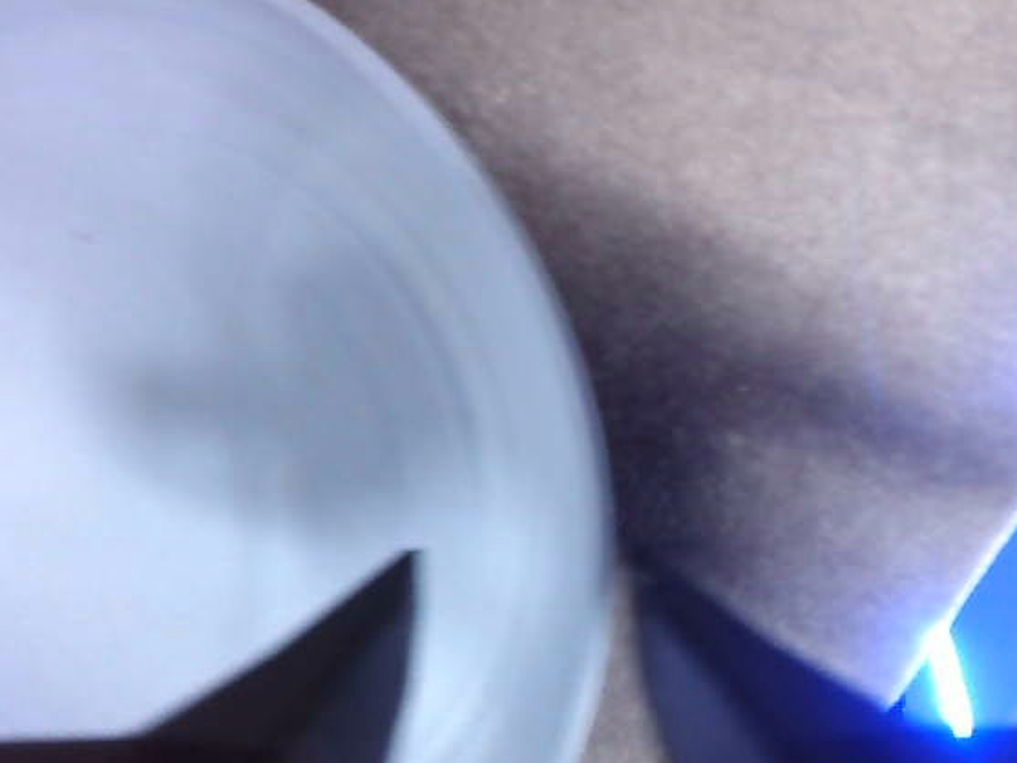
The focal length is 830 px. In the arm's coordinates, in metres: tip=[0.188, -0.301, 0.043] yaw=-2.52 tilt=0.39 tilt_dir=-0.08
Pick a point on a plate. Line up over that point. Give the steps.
Plate: pixel (203, 331)
Going straight down, the gripper lands at: (572, 558)
Gap right in the image ≈ -0.074 m
Gap up in the image ≈ 0.041 m
Image right, in the arm's axes = (cos(yaw), sin(yaw)) = (cos(-2.52), sin(-2.52)) = (-0.813, -0.582)
Image up, in the arm's axes = (-sin(yaw), cos(yaw)) = (0.582, -0.813)
Move = gap right · image right + gap up · image up = -0.074 · (-0.813, -0.582) + 0.041 · (0.582, -0.813) = (0.084, 0.010) m
New position = tip + move = (0.188, -0.301) + (0.084, 0.010) = (0.272, -0.291) m
Length of the move = √(0.084² + 0.010²) = 0.085 m
Lined up to begin with (within 0.02 m)? 0.085 ≥ 0.02, so no
